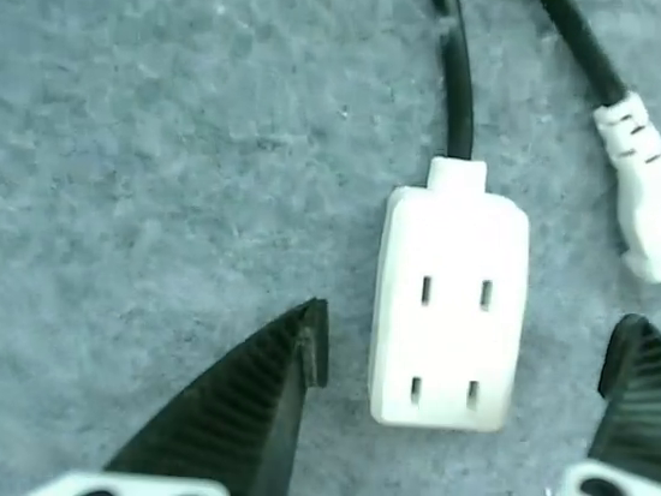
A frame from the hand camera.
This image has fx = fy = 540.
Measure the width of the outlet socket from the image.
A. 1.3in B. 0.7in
A
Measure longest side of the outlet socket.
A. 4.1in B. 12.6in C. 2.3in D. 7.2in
C
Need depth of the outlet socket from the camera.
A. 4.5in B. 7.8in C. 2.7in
A
